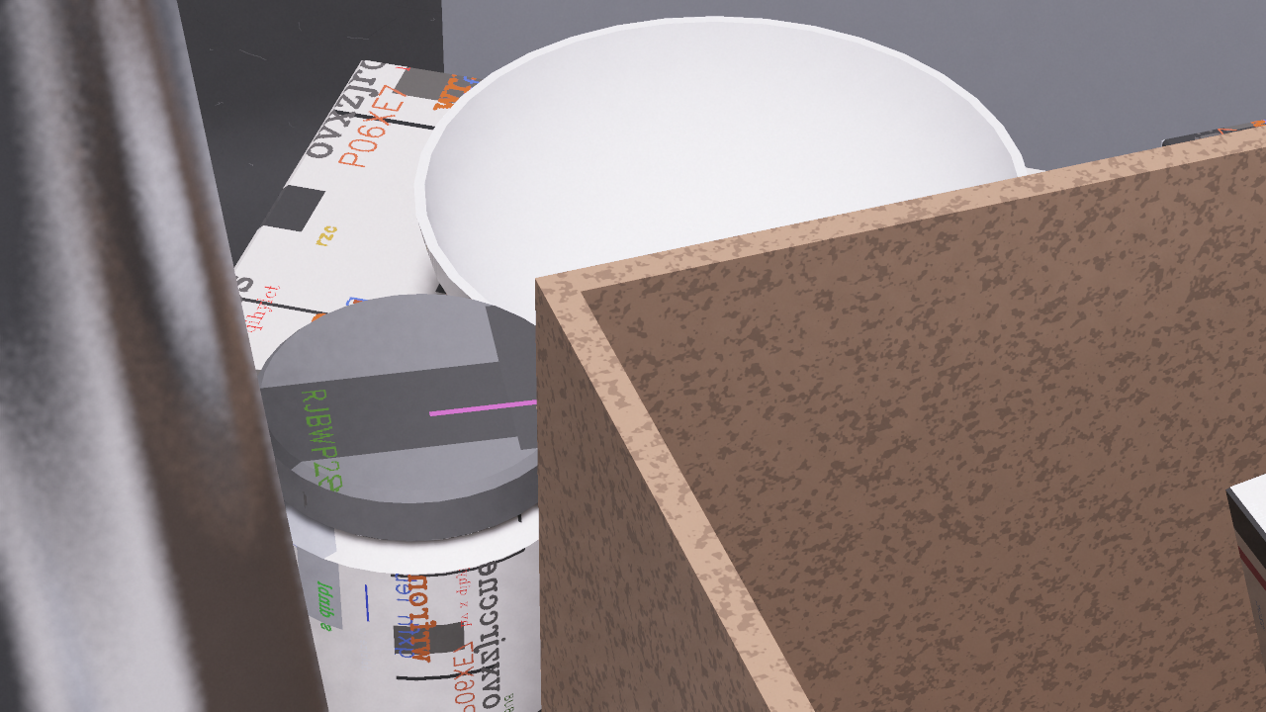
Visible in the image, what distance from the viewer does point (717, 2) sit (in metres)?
1.175

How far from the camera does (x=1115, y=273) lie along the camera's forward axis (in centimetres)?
67.9

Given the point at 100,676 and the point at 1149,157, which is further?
the point at 1149,157

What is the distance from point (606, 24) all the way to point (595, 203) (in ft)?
0.676

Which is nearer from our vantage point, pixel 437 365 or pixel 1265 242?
pixel 1265 242

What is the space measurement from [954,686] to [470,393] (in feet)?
0.418

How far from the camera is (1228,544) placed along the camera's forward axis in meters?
0.742

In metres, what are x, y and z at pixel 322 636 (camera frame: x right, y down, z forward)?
(-0.071, 0.064, 0.754)

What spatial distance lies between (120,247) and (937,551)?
288 mm

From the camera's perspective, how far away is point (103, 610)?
49.8cm

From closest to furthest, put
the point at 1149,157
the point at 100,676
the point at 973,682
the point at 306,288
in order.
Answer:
the point at 100,676 < the point at 1149,157 < the point at 973,682 < the point at 306,288

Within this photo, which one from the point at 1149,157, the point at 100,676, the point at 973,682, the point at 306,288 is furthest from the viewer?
the point at 306,288

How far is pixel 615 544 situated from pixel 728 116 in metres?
0.408

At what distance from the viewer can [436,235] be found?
93.8cm

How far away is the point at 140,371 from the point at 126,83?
4.6 cm

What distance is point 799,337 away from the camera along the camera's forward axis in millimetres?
660

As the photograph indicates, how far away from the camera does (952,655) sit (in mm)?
733

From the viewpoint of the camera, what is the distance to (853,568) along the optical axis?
0.705 meters

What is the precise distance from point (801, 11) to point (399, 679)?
0.470 metres

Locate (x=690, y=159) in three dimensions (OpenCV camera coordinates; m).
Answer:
(0.018, -0.060, 1.011)

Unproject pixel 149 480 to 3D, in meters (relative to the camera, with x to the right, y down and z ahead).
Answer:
(-0.071, 0.018, 0.488)

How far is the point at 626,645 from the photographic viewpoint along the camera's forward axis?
62.7 cm
